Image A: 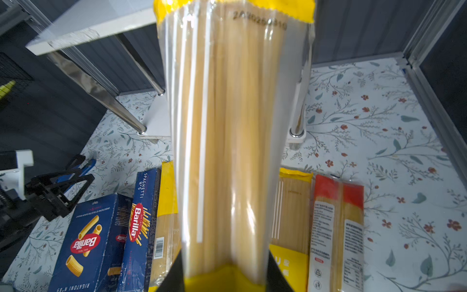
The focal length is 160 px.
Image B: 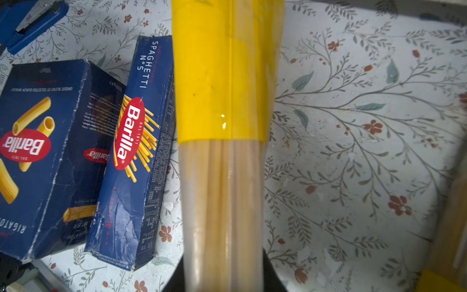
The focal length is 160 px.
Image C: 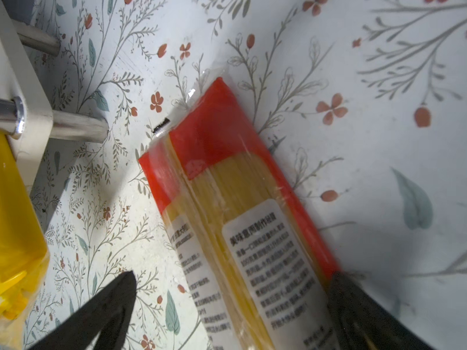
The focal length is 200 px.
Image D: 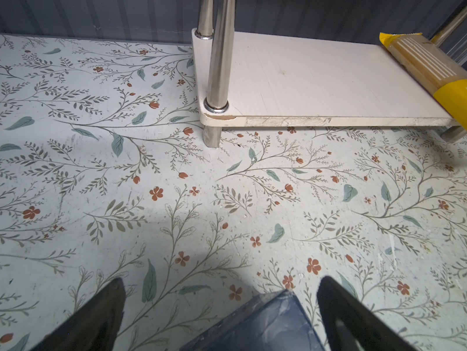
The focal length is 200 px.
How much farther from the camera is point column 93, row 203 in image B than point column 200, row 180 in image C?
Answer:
87 mm.
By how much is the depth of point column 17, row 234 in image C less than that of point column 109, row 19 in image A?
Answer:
99 mm.
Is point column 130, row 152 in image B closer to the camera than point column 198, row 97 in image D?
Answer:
Yes.
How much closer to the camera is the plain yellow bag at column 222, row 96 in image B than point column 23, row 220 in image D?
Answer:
127 mm.
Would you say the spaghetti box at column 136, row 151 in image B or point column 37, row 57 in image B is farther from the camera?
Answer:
Point column 37, row 57 in image B.
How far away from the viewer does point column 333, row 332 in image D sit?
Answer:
86 mm.
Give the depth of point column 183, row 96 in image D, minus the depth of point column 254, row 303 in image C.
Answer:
239 mm.
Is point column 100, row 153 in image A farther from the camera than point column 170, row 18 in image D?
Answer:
Yes.
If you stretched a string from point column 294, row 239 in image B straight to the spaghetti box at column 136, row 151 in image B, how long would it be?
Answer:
195 mm.
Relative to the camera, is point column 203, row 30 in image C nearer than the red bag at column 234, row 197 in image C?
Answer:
No.
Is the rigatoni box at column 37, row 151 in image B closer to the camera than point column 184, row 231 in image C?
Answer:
No.
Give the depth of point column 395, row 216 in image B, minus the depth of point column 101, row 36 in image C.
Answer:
-46 mm.
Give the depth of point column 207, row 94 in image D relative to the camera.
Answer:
225 mm.
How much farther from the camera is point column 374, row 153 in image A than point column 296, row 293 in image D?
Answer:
156 mm.
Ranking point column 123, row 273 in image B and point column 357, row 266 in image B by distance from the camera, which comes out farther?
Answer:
Point column 123, row 273 in image B.
